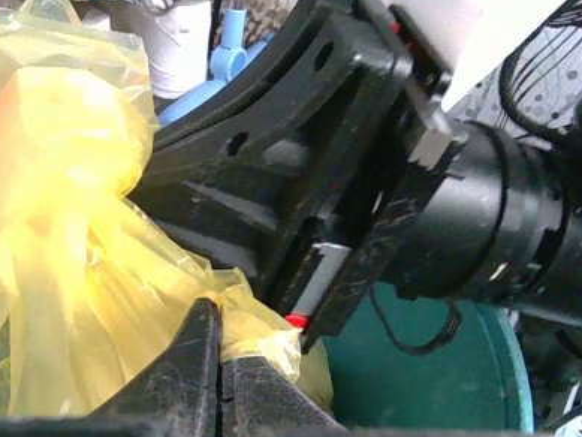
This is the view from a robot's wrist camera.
depth of the surface at (226, 367)
Answer in inches.
about 4.0 inches
Which is nearer to the camera, would you say: the surface at (136, 21) or the surface at (569, 198)?
the surface at (569, 198)
Is the surface at (552, 93) in front of the surface at (353, 59), as seen from the camera? Answer yes or no.
no
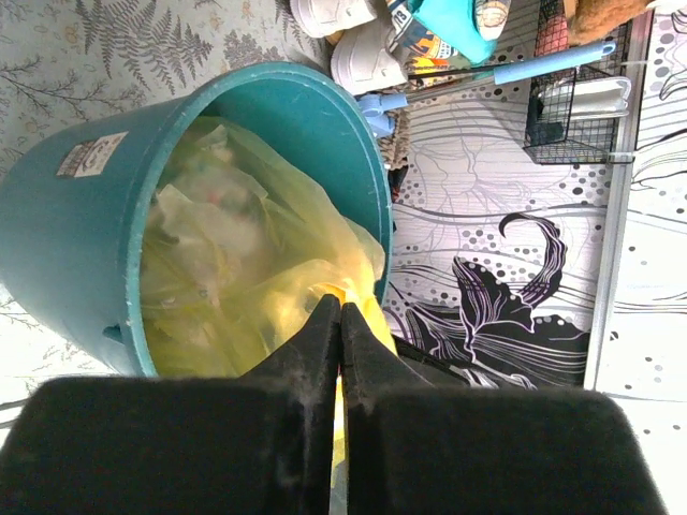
depth of the surface at (409, 55)
Answer in inches.
about 27.2 inches
Which is nearer to the camera, would you say: the surface at (238, 137) or the surface at (636, 411)?
the surface at (238, 137)
Is the surface at (84, 480) in front of the surface at (135, 163), as seen from the camera? Answer yes or no.
yes
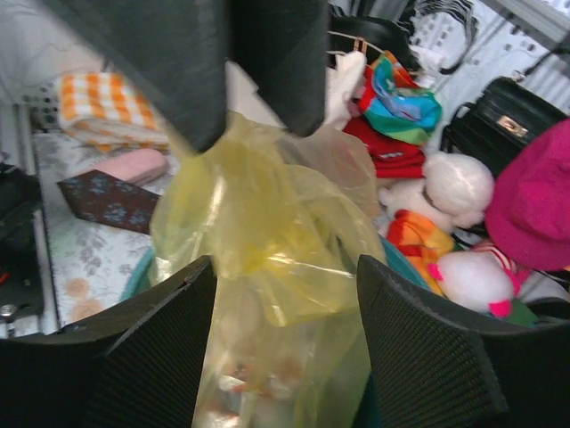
depth of the surface at (470, 53)
Answer in inches.
about 26.5 inches
Which is nearer to the camera, would you say: the surface at (459, 367) or the surface at (46, 259)?
the surface at (459, 367)
Is the surface at (123, 413) in front of the surface at (57, 319), as seen from the camera? Answer yes or no.
yes
